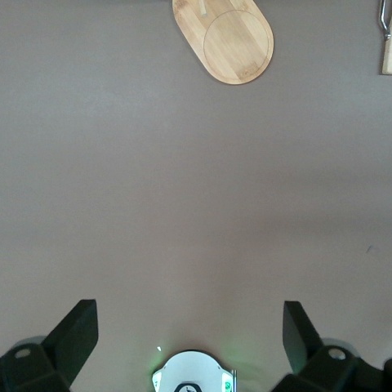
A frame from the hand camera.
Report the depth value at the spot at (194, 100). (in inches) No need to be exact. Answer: About 24 in.
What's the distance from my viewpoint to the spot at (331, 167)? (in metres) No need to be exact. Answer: About 0.63 m.
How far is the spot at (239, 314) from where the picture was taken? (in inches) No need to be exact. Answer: About 28 in.
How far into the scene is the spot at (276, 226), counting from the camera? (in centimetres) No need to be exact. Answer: About 66 cm.
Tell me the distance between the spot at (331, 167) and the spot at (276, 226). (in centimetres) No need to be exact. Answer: About 16 cm.
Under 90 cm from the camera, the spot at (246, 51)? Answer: Yes.
